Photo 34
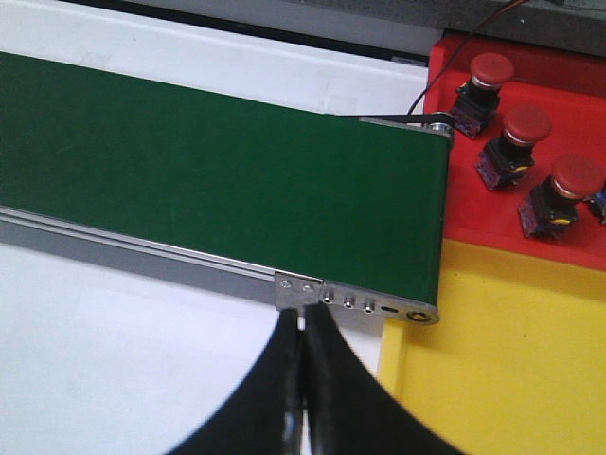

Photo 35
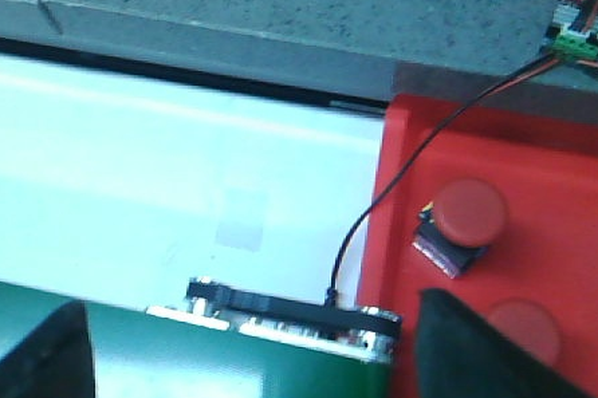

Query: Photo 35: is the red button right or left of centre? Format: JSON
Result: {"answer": "right"}
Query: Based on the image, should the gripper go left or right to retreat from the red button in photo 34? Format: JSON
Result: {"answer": "left"}
